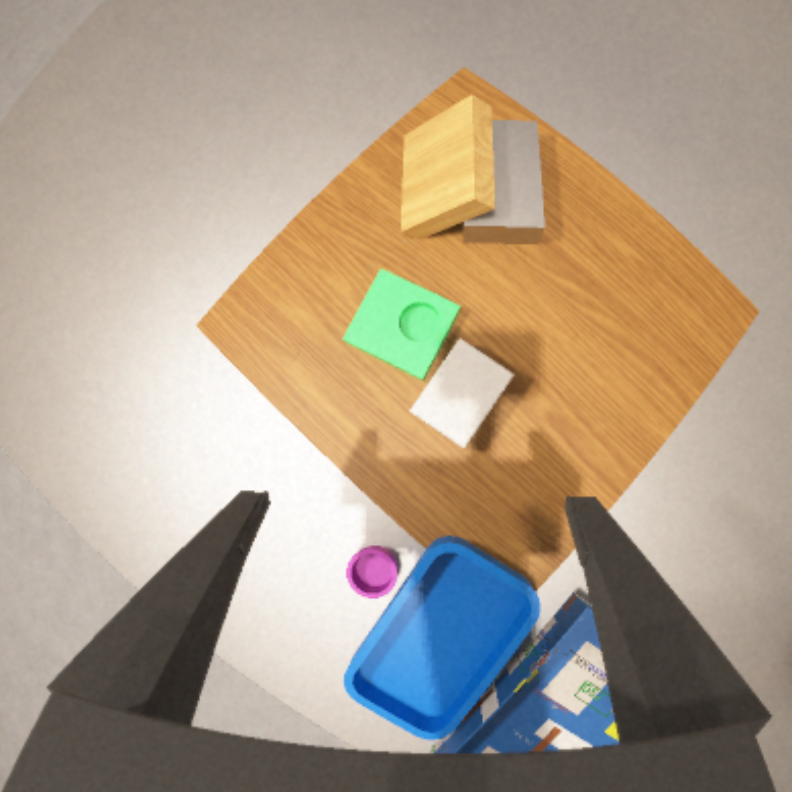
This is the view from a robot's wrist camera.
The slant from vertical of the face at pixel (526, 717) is 90°.
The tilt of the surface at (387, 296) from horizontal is 0°.
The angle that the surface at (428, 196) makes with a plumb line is 44°.
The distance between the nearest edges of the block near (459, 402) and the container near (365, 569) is 9 centimetres.
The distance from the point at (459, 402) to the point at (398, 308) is 8 centimetres.
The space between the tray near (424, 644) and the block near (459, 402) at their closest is 6 centimetres.
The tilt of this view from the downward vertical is 8°.
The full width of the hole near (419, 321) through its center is 3 centimetres.
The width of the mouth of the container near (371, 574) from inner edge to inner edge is 3 centimetres.
